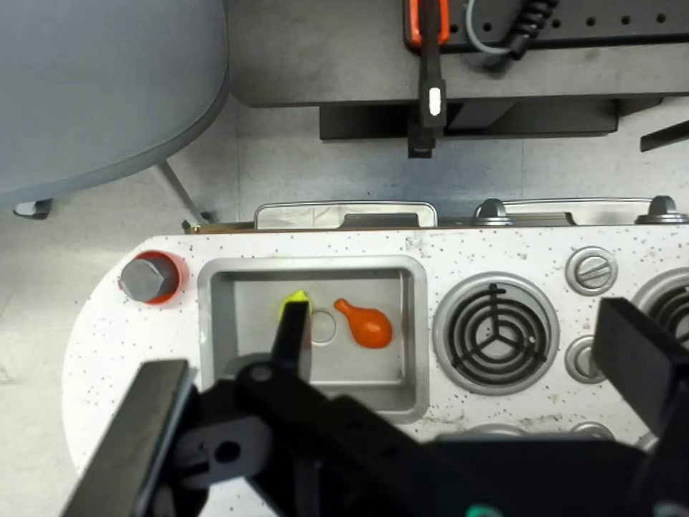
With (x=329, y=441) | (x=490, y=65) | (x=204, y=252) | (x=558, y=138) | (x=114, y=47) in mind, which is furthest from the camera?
(x=558, y=138)

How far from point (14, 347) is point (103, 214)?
365 mm

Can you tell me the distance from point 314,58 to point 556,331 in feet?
1.190

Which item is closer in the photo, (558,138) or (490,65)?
(490,65)

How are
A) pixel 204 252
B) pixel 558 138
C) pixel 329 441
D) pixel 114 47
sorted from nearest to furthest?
pixel 329 441 → pixel 204 252 → pixel 114 47 → pixel 558 138

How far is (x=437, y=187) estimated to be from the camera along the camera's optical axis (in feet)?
3.582

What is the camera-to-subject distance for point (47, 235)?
118.0cm

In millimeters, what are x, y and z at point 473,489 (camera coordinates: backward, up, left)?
(-72, -32, -18)

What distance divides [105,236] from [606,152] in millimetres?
1072

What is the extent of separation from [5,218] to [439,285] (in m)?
1.057

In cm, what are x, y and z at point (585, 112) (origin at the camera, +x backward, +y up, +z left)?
(-100.5, 28.4, -46.8)

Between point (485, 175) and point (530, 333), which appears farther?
point (485, 175)

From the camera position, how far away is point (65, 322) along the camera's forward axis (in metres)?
1.190

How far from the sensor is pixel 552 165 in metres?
1.065

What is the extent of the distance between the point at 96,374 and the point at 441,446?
607mm

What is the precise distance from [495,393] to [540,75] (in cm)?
32.7

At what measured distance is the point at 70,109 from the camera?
69.1cm

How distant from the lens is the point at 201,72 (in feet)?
2.219

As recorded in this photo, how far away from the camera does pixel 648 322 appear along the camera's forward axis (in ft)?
0.448

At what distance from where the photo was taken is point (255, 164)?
1.130 metres

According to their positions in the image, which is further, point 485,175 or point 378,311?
point 485,175

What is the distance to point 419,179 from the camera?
3.592 feet

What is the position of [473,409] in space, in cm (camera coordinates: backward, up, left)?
(-56.8, -16.5, -14.1)
